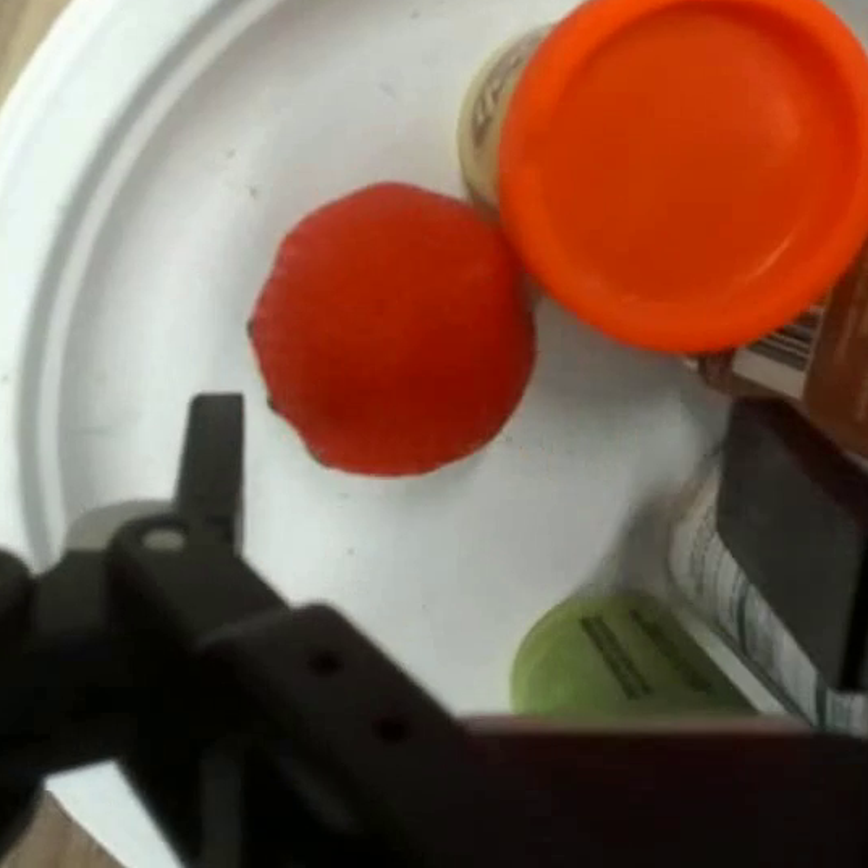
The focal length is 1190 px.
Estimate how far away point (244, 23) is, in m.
0.187
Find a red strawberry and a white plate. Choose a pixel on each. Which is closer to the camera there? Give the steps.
Red strawberry: pixel (391, 312), depth ≈ 17.1 cm
White plate: pixel (256, 62), depth ≈ 19.5 cm
Comparison: 17.1 < 19.5
Closer: red strawberry
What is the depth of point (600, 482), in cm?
22.2
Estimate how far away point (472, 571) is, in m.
0.224
